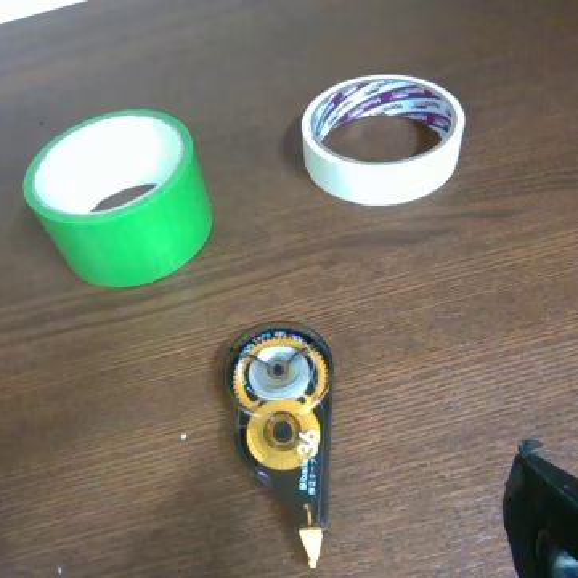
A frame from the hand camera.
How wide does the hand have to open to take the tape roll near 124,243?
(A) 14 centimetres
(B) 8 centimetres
B
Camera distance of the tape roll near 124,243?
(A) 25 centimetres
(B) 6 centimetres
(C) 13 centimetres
A
